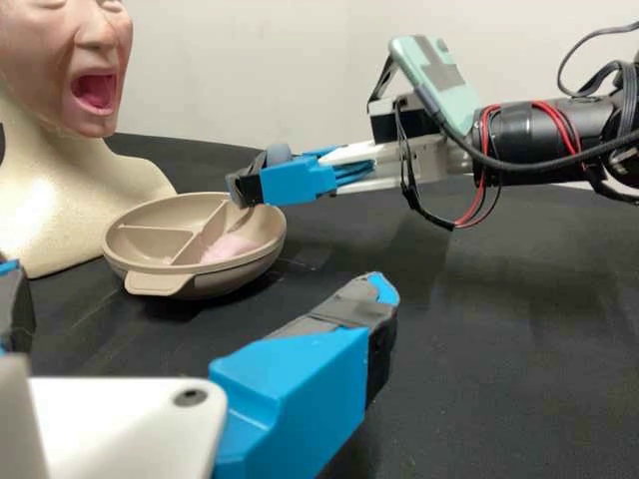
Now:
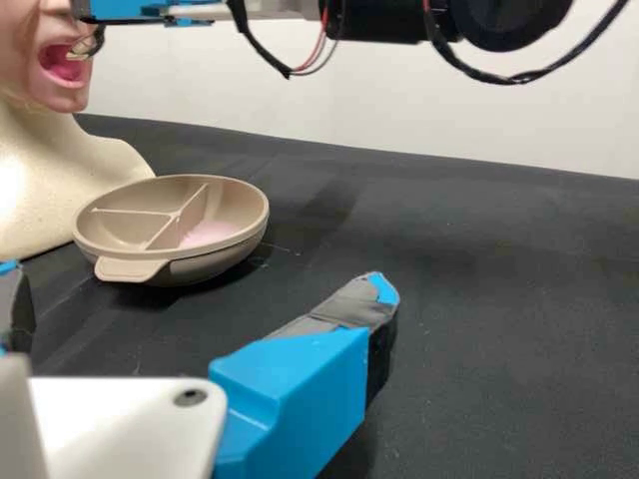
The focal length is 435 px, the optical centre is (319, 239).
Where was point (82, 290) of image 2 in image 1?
[111, 303]
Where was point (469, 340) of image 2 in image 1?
[479, 352]
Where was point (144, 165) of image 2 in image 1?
[167, 183]
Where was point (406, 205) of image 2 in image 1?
[417, 220]
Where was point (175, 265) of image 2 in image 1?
[199, 280]
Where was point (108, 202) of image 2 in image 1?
[134, 218]
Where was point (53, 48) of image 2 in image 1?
[85, 78]
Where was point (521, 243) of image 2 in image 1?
[530, 258]
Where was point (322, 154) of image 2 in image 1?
hidden
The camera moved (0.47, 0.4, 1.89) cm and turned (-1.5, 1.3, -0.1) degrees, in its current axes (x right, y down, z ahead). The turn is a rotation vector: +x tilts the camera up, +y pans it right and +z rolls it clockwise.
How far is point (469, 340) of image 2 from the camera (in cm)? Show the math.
In image 1: (479, 352)
Lens distortion: small
With the camera's turn undone = (479, 352) rotated by (1.5, -1.3, 0.1) degrees = (467, 339)
Disparity in x = 467 − 469 = -2 px, too small to triangulate
Depth by eye ≈ 32.3 cm
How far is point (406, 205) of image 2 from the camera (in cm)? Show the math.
In image 1: (417, 220)
Lens distortion: small
With the camera's turn undone = (417, 220) rotated by (1.5, -1.3, 0.1) degrees = (407, 209)
Disparity in y = 209 − 205 = 4 px, too small to triangulate
Depth by eye ≈ 51.5 cm
